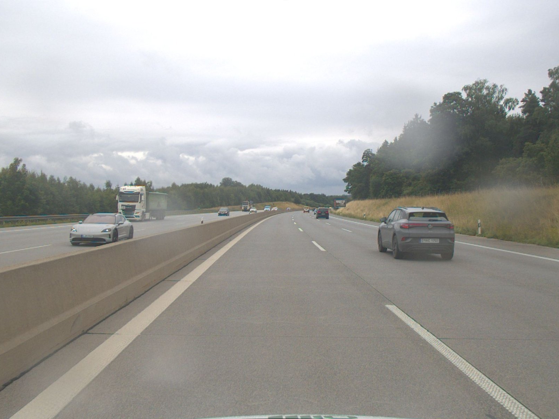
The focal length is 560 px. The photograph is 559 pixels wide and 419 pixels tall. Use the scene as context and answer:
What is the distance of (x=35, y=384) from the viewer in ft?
16.0

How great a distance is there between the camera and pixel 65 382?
4850 mm

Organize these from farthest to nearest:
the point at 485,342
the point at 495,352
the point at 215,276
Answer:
the point at 215,276 → the point at 485,342 → the point at 495,352

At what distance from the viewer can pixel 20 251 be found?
2231cm

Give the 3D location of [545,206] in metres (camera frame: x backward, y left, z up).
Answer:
(-38.15, -18.03, 0.19)

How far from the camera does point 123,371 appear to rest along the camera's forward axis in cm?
524

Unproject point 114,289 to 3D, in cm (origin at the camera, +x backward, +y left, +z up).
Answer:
(-833, 243, -112)

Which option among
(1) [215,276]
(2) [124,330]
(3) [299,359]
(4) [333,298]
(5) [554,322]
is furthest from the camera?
(1) [215,276]

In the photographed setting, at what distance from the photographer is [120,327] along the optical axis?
7.11 meters

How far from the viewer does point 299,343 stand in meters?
6.39

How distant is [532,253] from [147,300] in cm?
1613

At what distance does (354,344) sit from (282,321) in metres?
1.52

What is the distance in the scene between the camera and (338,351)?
6063 mm

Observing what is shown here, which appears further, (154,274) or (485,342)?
(154,274)

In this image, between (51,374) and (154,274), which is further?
(154,274)

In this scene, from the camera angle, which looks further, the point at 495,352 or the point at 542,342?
the point at 542,342

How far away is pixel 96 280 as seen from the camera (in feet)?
24.9

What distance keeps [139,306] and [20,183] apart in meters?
55.4

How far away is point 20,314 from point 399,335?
4.23m

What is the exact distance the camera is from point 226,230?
27.6 m

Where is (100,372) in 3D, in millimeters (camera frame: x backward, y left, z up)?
(-5210, 1651, -1431)

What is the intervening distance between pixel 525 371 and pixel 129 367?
146 inches

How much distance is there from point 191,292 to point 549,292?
6.70 metres
